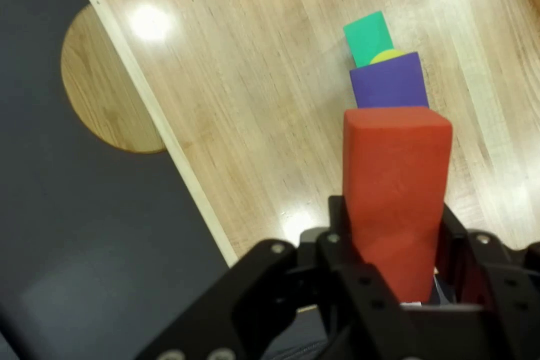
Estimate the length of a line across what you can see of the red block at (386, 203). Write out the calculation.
Physical size ≈ 3.7 cm
Endpoints: (345, 202), (443, 205)
Size in pixels = √((443 − 345)² + (205 − 202)²) = 98 px
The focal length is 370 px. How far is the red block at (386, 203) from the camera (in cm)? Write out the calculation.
Distance = focal length × physical size ÷ size in pixels = 370 × 3.7 ÷ 98 = 14.0 cm
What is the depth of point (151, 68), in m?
0.448
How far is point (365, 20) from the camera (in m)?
0.328
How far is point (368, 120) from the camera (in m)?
0.132
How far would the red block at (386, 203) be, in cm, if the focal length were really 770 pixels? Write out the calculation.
Distance = focal length × physical size ÷ size in pixels = 770 × 3.7 ÷ 98 = 29.1 cm
